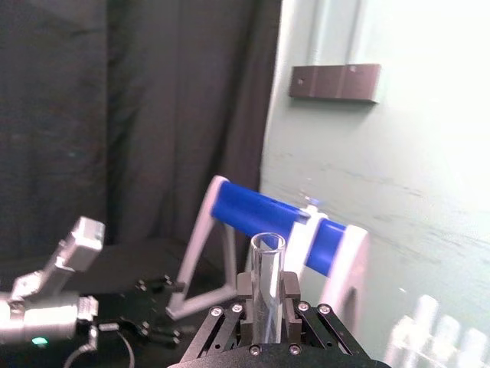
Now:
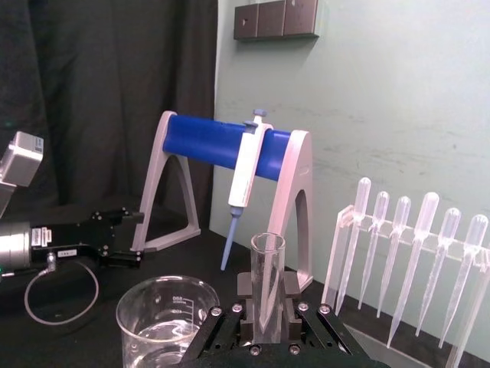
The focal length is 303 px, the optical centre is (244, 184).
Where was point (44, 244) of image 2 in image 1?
[90, 318]
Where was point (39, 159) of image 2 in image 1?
[97, 247]
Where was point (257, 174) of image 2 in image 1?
[308, 265]
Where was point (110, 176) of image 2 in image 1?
[156, 219]
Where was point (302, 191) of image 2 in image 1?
[353, 288]
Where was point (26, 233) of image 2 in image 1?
[74, 305]
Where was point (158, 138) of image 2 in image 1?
[208, 201]
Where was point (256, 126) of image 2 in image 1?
[309, 217]
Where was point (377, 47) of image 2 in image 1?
[441, 121]
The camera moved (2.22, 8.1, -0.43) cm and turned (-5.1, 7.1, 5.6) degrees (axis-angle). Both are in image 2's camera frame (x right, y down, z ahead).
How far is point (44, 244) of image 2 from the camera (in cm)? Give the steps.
In image 1: (90, 318)
Lens distortion: small
Without the rotation = (90, 318) rotated by (5.1, -7.1, -5.6) degrees = (60, 312)
Disparity in y = 312 - 244 = 68 px
Pixels from centre = 312 - 184 = 128 px
Depth = (focal length * move down - pixels from centre * move ahead) / disparity = (303 * 8.1 - 128 * (-0.43)) / 68 = (2454.3 - (-55.04)) / 68 = 2509.34 / 68 = 36.9 cm
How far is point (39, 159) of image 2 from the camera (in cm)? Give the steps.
In image 1: (97, 247)
Lens distortion: small
Without the rotation = (97, 247) rotated by (5.1, -7.1, -5.6) degrees = (57, 239)
Disparity in y = 239 - 159 = 80 px
Pixels from centre = 239 - 184 = 55 px
Depth = (focal length * move down - pixels from centre * move ahead) / disparity = (303 * 8.1 - 55 * (-0.43)) / 80 = (2454.3 - (-23.65)) / 80 = 2477.95 / 80 = 31.0 cm
